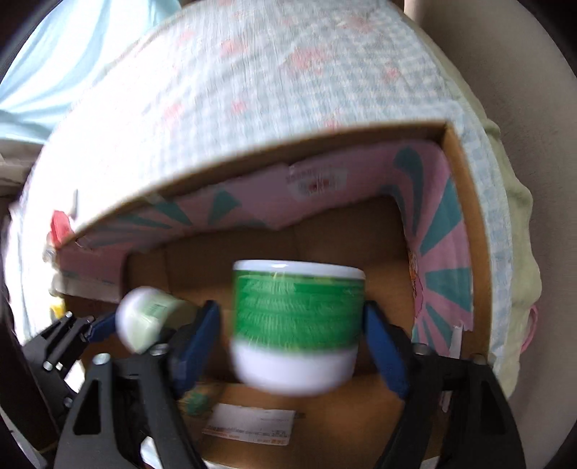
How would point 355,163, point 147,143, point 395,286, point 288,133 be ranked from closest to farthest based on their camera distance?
point 355,163
point 395,286
point 288,133
point 147,143

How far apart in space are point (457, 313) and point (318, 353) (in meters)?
0.06

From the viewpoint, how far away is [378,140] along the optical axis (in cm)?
7.7

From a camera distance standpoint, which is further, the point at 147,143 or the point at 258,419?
the point at 147,143

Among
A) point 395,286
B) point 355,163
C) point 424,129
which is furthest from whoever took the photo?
point 395,286

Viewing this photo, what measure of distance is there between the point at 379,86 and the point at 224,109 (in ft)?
0.53

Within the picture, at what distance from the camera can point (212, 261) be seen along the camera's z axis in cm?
19.1

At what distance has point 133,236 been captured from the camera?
0.15 metres

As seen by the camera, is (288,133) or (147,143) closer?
(288,133)

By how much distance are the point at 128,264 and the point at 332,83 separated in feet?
0.98

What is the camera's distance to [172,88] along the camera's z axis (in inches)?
8.38

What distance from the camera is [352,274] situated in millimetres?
85

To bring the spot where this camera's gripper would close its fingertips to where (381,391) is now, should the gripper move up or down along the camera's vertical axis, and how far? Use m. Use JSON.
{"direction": "down", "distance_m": 0.067}

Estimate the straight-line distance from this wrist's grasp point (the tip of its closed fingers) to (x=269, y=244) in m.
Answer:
0.07

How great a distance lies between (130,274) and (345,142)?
0.866 ft

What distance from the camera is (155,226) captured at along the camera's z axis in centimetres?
14.3

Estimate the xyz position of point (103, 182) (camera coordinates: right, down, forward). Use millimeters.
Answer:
(-288, -99, 242)

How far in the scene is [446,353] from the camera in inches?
3.16

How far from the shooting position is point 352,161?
93 mm

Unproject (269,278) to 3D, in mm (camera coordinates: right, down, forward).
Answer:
(-7, 11, 79)

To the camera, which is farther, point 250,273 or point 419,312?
point 419,312

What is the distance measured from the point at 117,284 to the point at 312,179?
0.24 m

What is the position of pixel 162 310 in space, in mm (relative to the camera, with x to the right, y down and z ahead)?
(-98, 50, 147)

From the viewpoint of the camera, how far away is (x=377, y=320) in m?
0.09

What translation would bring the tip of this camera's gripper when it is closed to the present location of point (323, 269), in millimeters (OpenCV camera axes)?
(12, -28, -50)

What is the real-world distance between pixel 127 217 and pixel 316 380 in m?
0.14

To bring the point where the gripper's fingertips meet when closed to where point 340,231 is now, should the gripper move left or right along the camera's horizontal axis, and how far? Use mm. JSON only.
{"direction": "right", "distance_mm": 38}
